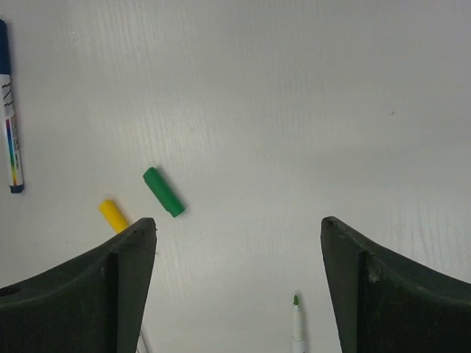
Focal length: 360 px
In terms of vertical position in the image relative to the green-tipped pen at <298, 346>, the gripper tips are further up.
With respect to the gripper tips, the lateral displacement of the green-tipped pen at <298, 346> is 4.6 cm to the right.
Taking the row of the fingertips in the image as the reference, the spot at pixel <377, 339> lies below it.
